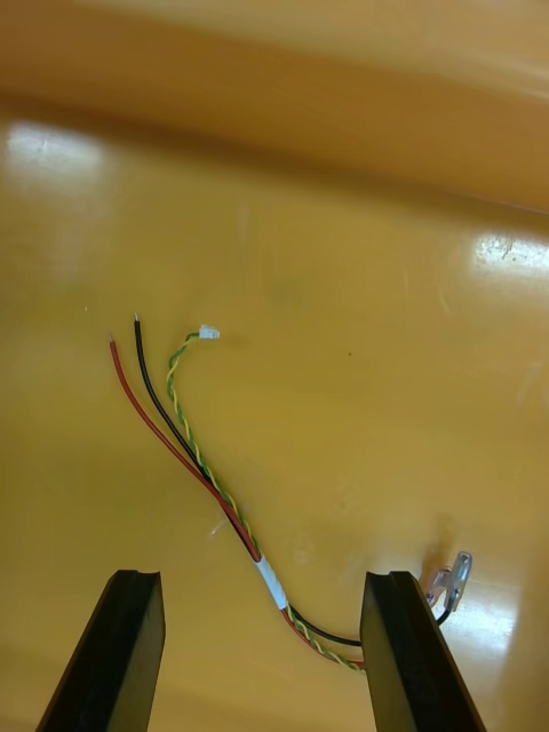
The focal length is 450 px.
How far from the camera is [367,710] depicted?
193mm

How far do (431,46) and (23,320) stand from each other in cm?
15.0

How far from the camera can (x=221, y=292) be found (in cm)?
15.6

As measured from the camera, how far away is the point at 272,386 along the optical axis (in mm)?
162

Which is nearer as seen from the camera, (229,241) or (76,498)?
(229,241)

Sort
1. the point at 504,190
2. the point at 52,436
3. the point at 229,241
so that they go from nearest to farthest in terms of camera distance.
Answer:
1. the point at 504,190
2. the point at 229,241
3. the point at 52,436

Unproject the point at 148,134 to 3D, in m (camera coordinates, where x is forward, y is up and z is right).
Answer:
(0.143, 0.074, -0.037)

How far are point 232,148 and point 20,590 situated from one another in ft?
0.65

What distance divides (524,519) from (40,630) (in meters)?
0.21

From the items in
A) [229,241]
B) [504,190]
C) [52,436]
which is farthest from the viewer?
[52,436]

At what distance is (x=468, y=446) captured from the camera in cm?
16.2

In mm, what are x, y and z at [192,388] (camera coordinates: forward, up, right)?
(165, -8, -26)

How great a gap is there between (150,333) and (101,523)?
0.08 m

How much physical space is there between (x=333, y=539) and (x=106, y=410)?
0.10m

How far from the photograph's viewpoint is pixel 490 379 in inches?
6.15

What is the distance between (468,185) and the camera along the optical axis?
133mm

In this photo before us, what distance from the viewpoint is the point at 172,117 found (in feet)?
0.43

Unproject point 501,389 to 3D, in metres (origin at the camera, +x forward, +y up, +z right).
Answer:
(0.157, -0.008, 0.083)

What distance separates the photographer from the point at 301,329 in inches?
6.18

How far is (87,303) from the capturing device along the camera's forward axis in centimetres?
16.0

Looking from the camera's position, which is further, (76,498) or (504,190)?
(76,498)

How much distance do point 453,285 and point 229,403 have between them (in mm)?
87

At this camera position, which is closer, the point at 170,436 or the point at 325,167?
the point at 325,167
